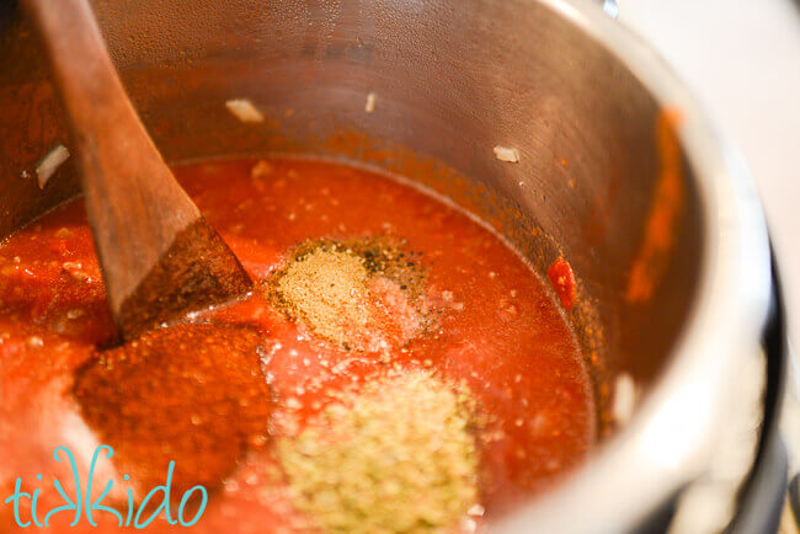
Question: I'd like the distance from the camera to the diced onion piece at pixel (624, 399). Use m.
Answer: roughly 0.306 meters

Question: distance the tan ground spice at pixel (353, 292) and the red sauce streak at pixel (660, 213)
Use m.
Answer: roughly 0.114 meters

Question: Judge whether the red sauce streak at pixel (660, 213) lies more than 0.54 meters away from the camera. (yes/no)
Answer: no

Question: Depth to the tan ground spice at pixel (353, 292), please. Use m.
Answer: roughly 0.374 meters

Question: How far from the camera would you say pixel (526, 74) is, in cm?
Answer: roughly 36.2 centimeters

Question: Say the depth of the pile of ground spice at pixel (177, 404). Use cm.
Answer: roughly 33.4 centimeters

